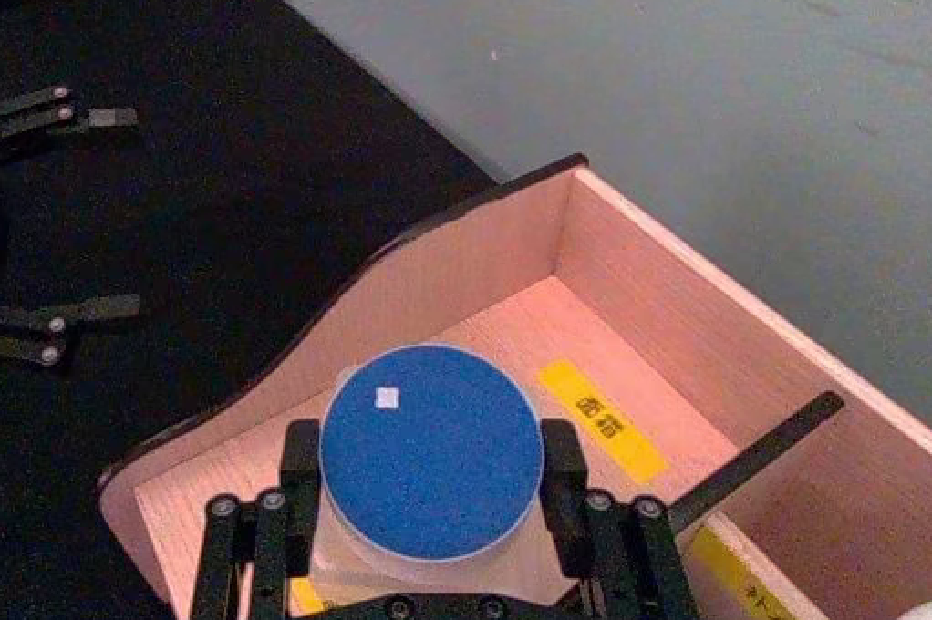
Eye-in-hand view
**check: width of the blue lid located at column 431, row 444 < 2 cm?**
no

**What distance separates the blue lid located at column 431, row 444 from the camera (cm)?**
15.1 cm

